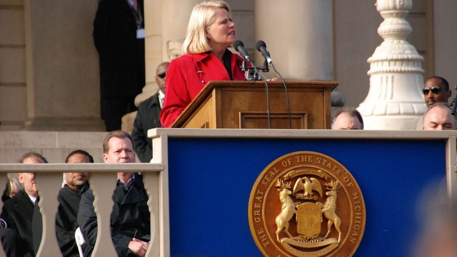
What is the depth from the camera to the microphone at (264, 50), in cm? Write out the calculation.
Edges: (259, 40), (268, 63)
Real size across the line of sight ~ 14.7 cm
Apparent size = sqrt((268 - 259)**2 + (63 - 40)**2) = 25 px
Focal length ~ 2210 px
Depth = focal length * real size / apparent size = 2210 * 14.7 / 25 = 1299.5 cm
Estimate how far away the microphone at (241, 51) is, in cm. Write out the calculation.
Edges: (235, 40), (250, 62)
Real size across the line of sight ~ 15.3 cm
Apparent size = sqrt((250 - 235)**2 + (62 - 40)**2) = 27 px
Depth = focal length * real size / apparent size = 2210 * 15.3 / 27 = 1252.3 cm
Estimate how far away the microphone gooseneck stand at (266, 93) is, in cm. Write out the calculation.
Edges: (250, 60), (270, 128)
Real size across the line of sight ~ 39.7 cm
Apparent size = sqrt((270 - 250)**2 + (128 - 60)**2) = 71 px
Depth = focal length * real size / apparent size = 2210 * 39.7 / 71 = 1235.7 cm
